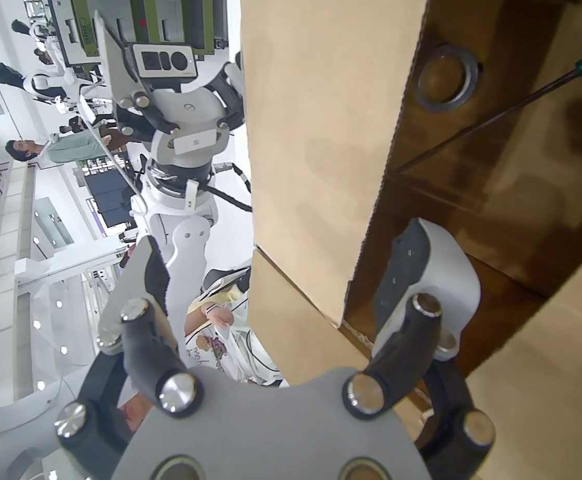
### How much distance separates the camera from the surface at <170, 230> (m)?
about 0.301 m

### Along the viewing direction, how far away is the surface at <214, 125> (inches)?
about 8.1 in

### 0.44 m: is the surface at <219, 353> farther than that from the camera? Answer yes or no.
yes

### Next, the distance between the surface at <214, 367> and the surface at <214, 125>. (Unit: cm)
about 104.7 cm

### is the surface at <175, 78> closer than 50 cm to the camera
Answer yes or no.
yes

